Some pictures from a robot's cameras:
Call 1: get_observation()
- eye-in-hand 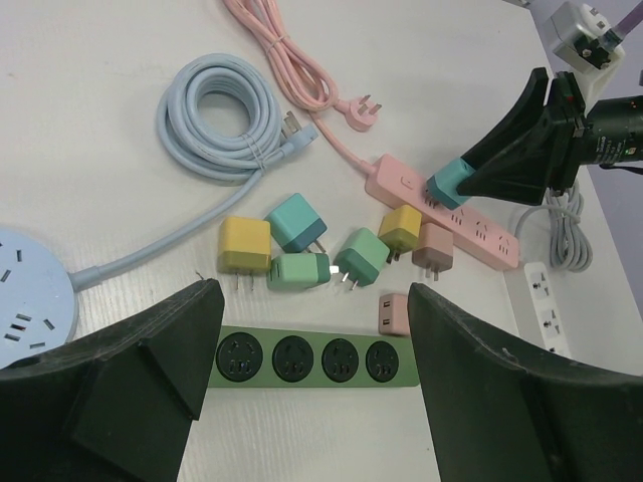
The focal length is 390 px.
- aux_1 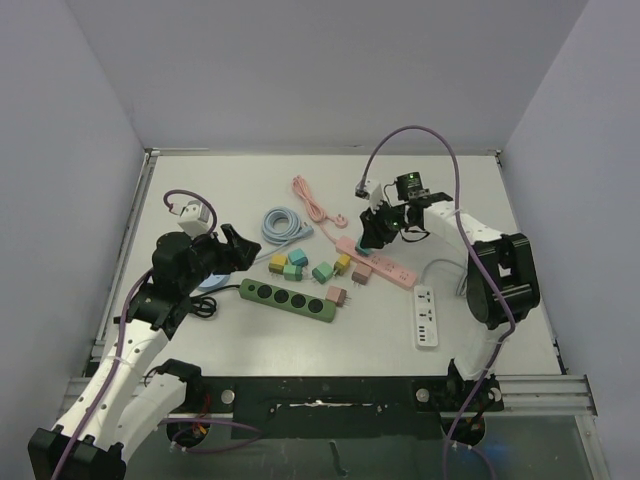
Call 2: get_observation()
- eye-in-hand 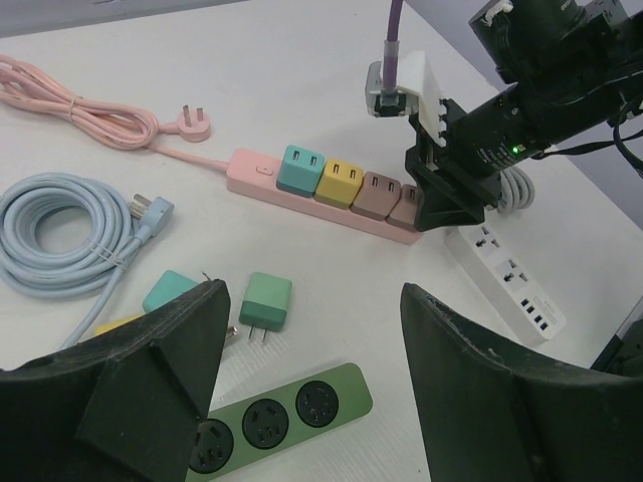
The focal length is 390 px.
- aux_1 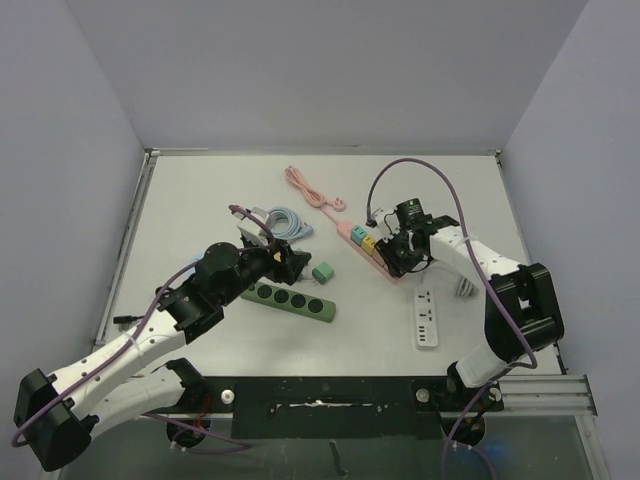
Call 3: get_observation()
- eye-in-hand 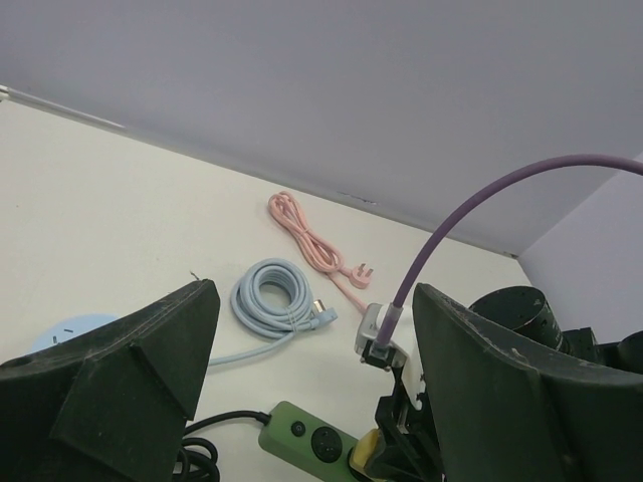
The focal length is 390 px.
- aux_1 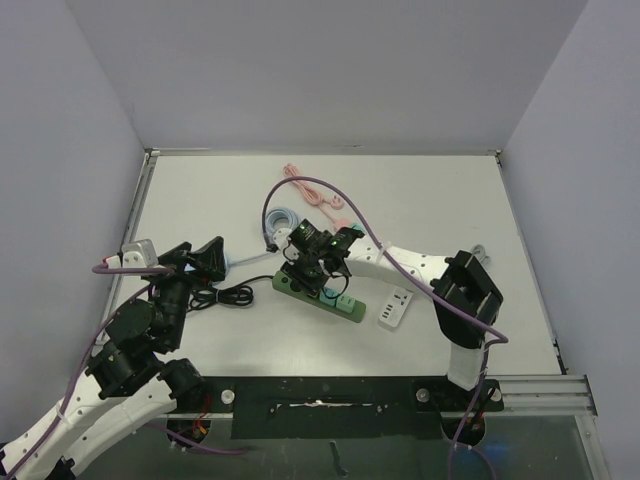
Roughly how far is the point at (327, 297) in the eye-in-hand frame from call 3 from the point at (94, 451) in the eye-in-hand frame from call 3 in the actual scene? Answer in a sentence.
The point at (327, 297) in the eye-in-hand frame from call 3 and the point at (94, 451) in the eye-in-hand frame from call 3 sit about 541 mm from each other.
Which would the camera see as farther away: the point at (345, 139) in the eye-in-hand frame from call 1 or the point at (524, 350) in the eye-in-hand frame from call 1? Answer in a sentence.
Seen from the camera, of the point at (345, 139) in the eye-in-hand frame from call 1 and the point at (524, 350) in the eye-in-hand frame from call 1 the further one is the point at (345, 139) in the eye-in-hand frame from call 1.
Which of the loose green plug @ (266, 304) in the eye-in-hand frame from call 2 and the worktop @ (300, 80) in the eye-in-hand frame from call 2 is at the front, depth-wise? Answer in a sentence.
Weighing the loose green plug @ (266, 304) in the eye-in-hand frame from call 2 against the worktop @ (300, 80) in the eye-in-hand frame from call 2 for camera distance, the nearer is the loose green plug.
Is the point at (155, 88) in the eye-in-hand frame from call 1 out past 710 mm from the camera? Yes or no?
No.
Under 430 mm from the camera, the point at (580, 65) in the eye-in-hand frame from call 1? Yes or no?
Yes.
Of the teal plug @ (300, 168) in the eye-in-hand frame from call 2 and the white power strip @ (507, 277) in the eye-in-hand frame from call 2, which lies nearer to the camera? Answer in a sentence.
Between the teal plug @ (300, 168) in the eye-in-hand frame from call 2 and the white power strip @ (507, 277) in the eye-in-hand frame from call 2, the one more in the foreground is the teal plug.
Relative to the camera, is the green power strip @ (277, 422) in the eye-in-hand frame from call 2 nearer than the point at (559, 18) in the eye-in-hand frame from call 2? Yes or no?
No.
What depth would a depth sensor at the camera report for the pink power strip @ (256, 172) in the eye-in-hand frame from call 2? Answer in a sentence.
The picture puts the pink power strip @ (256, 172) in the eye-in-hand frame from call 2 at a depth of 421 mm.
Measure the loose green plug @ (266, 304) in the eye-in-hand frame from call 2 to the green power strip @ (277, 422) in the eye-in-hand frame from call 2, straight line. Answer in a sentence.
The segment joining the loose green plug @ (266, 304) in the eye-in-hand frame from call 2 and the green power strip @ (277, 422) in the eye-in-hand frame from call 2 has a length of 99 mm.
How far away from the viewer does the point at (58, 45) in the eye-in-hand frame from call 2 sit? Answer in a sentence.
From where the picture was taken, the point at (58, 45) in the eye-in-hand frame from call 2 is about 468 mm away.
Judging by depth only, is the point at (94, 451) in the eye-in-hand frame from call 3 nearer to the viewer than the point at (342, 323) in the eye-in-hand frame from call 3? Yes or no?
Yes.
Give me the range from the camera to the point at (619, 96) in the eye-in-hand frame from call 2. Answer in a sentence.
The scene depth at the point at (619, 96) in the eye-in-hand frame from call 2 is 252 mm.
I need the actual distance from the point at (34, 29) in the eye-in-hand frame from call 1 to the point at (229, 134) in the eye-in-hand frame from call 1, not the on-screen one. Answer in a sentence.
The direct distance between the point at (34, 29) in the eye-in-hand frame from call 1 and the point at (229, 134) in the eye-in-hand frame from call 1 works out to 170 mm.
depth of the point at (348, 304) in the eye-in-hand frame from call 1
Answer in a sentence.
The camera's distance to the point at (348, 304) in the eye-in-hand frame from call 1 comes out to 391 mm.
